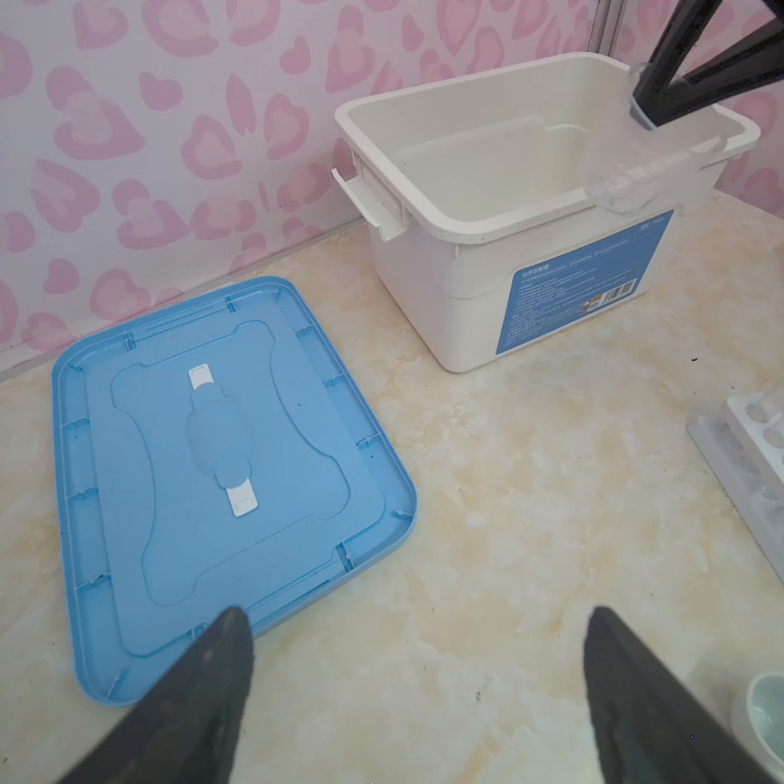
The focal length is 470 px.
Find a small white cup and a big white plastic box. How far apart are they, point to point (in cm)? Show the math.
Small white cup: pixel (779, 719), depth ≈ 27.1 cm
Big white plastic box: pixel (464, 190), depth ≈ 55.5 cm
Difference across the image ≈ 41.8 cm
Depth difference = 55.5 - 27.1 = 28.4 cm
Total distance = √(difference across the image² + depth difference²) = √(41.8² + 28.4²) = 50.5 cm
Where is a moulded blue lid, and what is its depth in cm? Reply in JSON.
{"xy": [233, 484], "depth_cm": 38.0}
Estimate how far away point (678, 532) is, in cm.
35.9
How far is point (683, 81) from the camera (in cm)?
21.4
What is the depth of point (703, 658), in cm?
30.6
